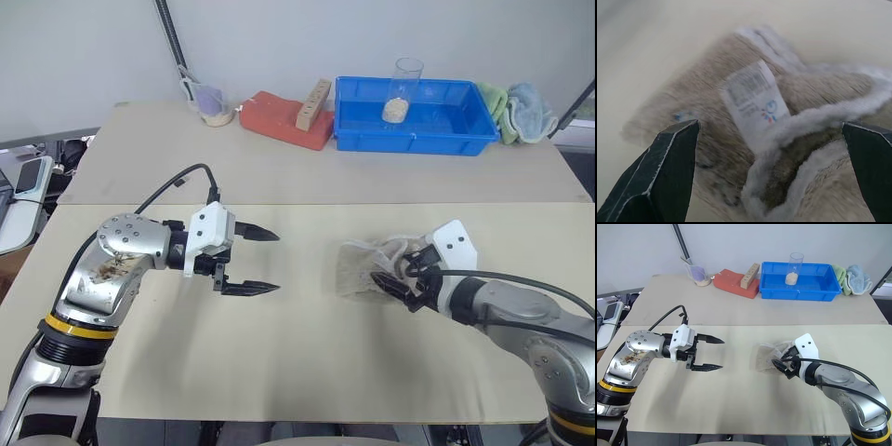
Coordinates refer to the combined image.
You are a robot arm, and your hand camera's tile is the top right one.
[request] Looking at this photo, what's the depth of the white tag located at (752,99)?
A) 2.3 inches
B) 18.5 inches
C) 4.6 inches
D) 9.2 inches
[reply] C
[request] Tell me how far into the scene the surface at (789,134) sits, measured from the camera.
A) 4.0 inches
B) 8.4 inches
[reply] A
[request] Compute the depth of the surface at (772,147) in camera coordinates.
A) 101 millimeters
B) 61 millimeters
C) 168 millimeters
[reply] A
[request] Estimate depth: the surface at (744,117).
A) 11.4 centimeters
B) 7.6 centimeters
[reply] A
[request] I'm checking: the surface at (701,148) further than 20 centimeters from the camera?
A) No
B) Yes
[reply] A
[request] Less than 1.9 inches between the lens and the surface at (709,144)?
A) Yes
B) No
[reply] B
